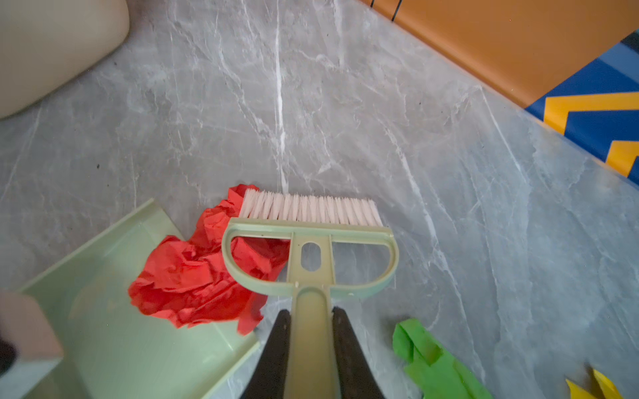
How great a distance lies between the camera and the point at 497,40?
0.843 ft

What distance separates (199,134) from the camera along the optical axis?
20.5 centimetres

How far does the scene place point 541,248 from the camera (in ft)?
0.678

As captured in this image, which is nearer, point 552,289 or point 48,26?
point 48,26

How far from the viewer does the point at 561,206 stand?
0.223 metres

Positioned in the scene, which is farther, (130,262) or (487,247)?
(487,247)

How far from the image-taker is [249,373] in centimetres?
15.4

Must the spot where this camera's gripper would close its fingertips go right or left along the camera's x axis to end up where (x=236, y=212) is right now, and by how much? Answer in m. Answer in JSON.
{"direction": "left", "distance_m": 0.056}

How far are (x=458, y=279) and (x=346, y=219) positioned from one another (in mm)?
118

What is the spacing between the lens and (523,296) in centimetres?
19.1

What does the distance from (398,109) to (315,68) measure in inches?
3.84

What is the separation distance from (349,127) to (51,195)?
0.255 m

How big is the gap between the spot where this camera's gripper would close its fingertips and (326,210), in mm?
77

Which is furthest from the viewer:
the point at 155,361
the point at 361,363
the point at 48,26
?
the point at 48,26

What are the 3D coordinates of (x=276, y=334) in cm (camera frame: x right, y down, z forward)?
(-1.2, 4.6, 7.7)

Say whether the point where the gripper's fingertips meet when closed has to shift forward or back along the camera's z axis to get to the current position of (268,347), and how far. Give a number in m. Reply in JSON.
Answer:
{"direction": "back", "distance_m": 0.022}

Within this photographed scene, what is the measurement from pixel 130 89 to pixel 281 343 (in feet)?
0.829

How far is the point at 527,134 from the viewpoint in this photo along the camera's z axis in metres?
0.247

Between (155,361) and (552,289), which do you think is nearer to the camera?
(155,361)

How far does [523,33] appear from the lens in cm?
24.0

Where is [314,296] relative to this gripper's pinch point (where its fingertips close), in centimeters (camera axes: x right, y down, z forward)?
(0.2, -0.9, 0.1)

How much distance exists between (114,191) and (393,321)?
0.798 ft

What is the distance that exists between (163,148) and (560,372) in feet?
1.203

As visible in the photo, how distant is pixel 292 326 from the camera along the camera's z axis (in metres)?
0.083

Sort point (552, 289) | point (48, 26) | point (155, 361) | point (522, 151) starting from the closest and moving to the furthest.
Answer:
point (155, 361) → point (48, 26) → point (552, 289) → point (522, 151)

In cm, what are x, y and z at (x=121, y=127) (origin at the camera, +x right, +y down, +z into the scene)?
(-16.8, -5.4, 19.9)

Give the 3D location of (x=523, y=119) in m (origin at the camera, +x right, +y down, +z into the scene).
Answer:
(0.240, -0.078, 0.254)
